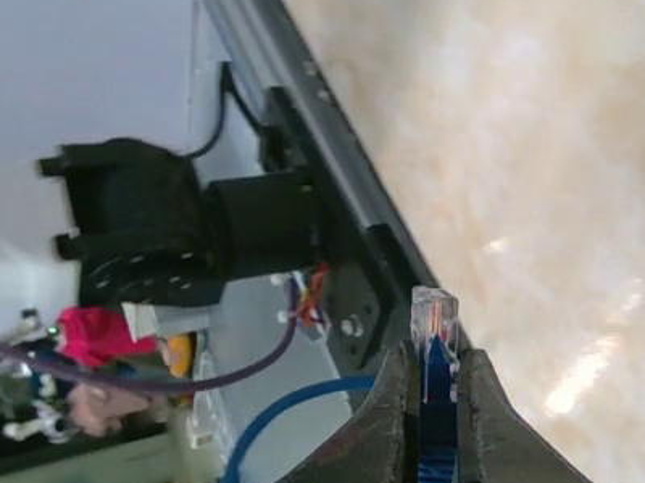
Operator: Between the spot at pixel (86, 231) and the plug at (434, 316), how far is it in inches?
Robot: 11.1
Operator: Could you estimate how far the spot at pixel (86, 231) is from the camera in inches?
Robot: 14.9
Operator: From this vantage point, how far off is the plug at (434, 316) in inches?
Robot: 5.2
